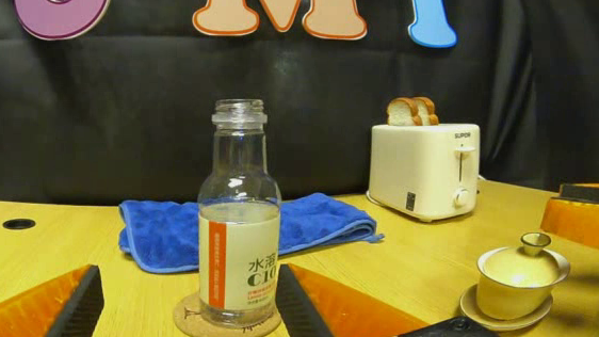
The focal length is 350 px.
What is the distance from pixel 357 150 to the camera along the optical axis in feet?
1.803

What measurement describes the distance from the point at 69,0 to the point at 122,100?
174mm

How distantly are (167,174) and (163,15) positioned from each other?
25.1cm

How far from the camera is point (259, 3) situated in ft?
1.382

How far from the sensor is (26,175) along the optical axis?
37.6 centimetres

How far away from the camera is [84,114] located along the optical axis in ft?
1.252

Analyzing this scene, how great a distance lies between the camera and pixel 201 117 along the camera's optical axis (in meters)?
0.440

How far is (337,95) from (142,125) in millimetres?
292

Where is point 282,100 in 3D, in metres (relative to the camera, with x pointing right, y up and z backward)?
(-0.022, 0.109, -0.481)

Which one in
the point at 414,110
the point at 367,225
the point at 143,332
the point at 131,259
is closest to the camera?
the point at 143,332

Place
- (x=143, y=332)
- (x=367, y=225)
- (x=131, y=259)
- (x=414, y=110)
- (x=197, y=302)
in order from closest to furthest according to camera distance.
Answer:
1. (x=143, y=332)
2. (x=197, y=302)
3. (x=131, y=259)
4. (x=367, y=225)
5. (x=414, y=110)

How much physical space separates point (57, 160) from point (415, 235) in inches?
18.99

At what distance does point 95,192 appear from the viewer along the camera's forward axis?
425 millimetres

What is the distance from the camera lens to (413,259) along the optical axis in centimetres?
31.7

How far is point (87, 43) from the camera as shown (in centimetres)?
35.2

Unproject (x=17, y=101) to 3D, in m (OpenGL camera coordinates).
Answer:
(-0.378, 0.095, -0.338)

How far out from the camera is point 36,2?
0.297 m

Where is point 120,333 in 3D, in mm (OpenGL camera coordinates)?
(-101, -125, -173)

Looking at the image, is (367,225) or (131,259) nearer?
(131,259)

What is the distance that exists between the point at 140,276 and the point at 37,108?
0.312m

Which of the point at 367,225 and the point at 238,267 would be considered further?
the point at 367,225

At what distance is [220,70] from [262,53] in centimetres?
6.7

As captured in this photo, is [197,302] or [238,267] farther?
[197,302]
